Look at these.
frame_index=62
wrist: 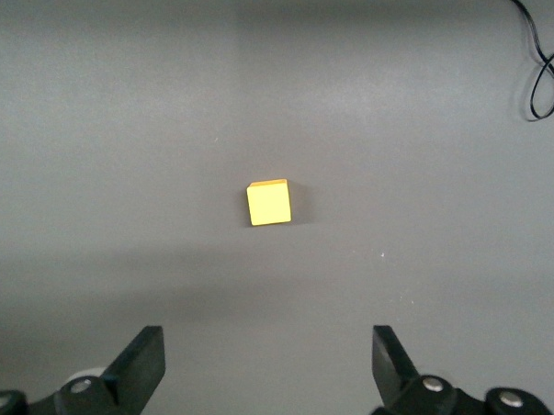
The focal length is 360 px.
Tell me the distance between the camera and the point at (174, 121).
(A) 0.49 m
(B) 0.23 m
A
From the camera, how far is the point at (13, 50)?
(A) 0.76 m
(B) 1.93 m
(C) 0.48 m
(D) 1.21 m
C
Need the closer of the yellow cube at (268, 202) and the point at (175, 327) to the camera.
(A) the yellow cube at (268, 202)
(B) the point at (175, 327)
A
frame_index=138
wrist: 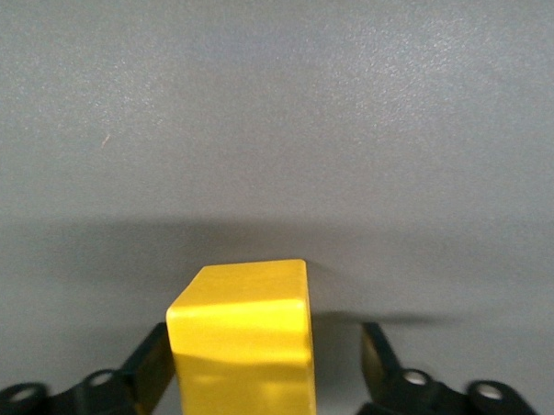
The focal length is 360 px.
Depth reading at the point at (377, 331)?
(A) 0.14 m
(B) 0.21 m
A
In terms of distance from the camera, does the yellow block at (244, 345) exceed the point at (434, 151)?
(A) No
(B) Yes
A
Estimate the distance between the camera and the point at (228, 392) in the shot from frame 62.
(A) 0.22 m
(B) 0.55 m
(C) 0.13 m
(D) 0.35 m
B
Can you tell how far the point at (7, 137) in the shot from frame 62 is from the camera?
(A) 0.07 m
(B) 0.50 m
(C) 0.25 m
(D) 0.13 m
B
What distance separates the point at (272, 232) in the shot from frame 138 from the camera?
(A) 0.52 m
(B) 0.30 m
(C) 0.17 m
C
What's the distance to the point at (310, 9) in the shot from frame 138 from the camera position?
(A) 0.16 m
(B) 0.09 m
A
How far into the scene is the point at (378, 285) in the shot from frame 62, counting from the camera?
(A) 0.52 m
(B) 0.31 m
A
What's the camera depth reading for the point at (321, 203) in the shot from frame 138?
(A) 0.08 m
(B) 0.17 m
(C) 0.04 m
B
